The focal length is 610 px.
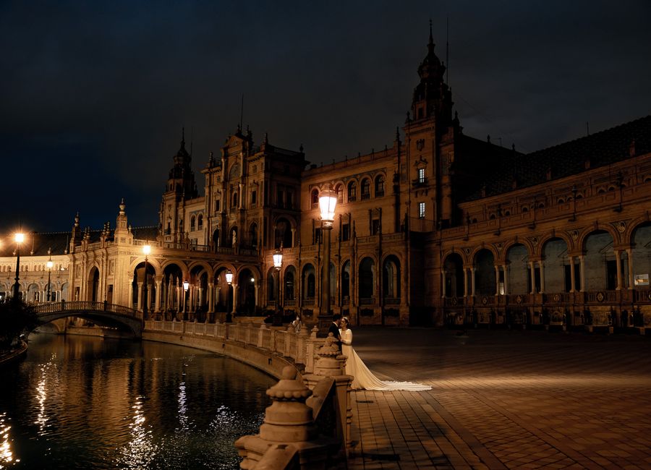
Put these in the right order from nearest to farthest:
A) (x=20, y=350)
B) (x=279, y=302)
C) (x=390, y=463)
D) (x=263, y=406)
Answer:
(x=390, y=463) < (x=263, y=406) < (x=20, y=350) < (x=279, y=302)

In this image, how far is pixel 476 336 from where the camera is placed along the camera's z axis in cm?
3369

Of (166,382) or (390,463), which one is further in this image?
(166,382)

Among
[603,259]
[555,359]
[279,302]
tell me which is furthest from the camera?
[279,302]

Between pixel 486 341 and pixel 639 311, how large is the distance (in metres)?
9.40

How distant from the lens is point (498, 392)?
12.3 meters

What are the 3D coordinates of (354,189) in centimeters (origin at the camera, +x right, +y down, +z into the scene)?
(303, -487, 6425)

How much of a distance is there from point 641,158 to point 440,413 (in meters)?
34.7

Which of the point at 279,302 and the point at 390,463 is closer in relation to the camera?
the point at 390,463

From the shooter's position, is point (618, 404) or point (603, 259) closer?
point (618, 404)

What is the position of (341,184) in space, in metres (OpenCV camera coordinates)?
(1.75, -5.42, 65.31)

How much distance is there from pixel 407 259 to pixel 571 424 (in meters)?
41.6

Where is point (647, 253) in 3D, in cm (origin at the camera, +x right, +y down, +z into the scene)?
(1899, 109, 3572)

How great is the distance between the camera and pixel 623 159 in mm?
39906

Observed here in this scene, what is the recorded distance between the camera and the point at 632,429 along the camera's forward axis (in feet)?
28.2

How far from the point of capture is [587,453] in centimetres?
737

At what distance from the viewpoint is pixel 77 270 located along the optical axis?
60750mm

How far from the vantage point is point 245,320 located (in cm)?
5131

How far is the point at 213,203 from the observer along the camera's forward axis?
7500cm

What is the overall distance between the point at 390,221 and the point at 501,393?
46.7 m

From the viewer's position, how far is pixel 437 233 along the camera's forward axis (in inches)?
1973

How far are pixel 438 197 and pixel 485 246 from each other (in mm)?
10133

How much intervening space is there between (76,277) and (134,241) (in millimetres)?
10298
